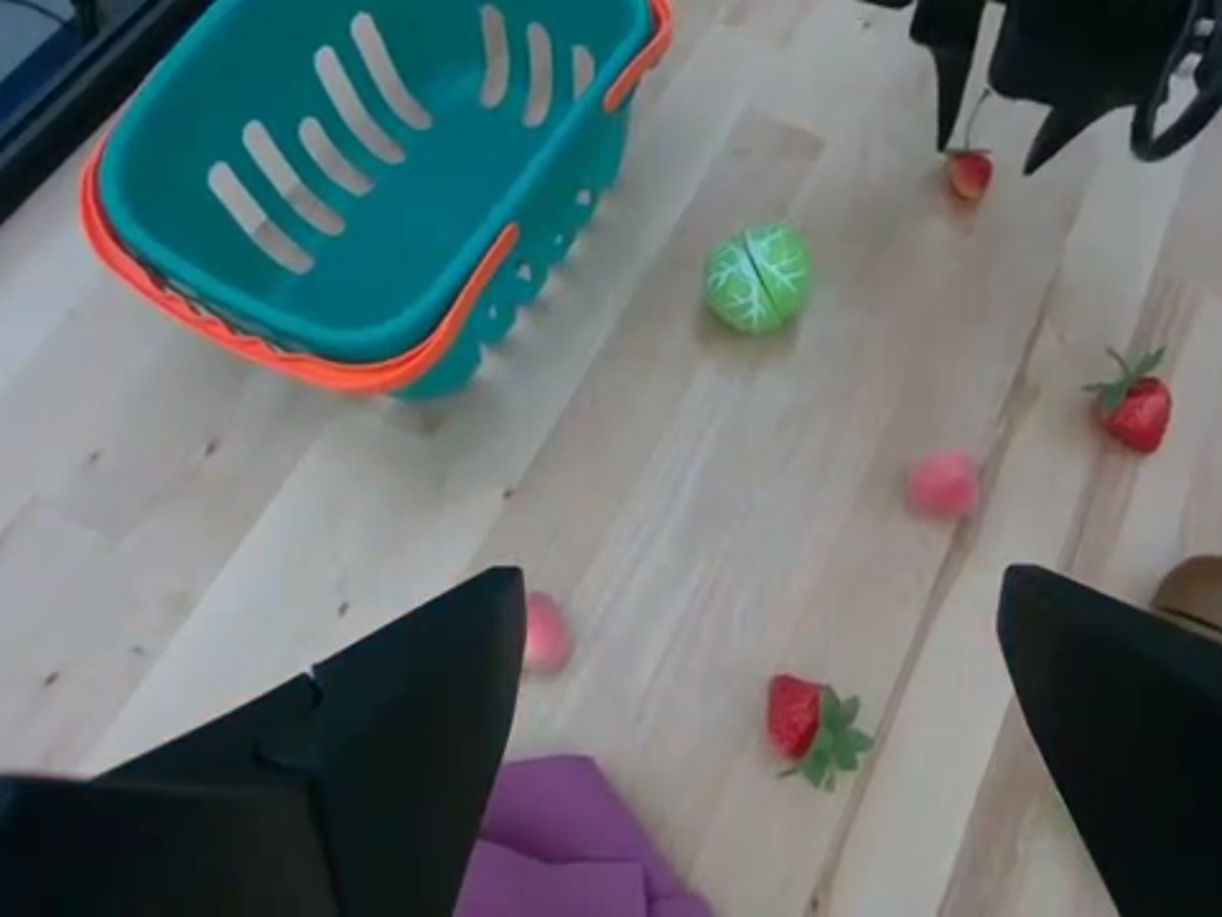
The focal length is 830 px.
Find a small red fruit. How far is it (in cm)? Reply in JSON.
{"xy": [1134, 398], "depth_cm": 37.7}
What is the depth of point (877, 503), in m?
0.377
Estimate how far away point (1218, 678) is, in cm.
7.2
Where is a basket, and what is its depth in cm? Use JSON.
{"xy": [352, 166], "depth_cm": 42.6}
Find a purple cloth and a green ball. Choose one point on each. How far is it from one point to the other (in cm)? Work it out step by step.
Purple cloth: at (568, 862), depth ~ 30.3 cm
Green ball: at (754, 289), depth ~ 37.4 cm
Offset across the image ~ 23.8 cm
Depth offset = 37.4 - 30.3 = 7.1 cm
Total distance = sqrt(offset across the image**2 + depth offset**2) = sqrt(23.8**2 + 7.1**2) = 24.8 cm
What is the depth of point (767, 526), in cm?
37.1
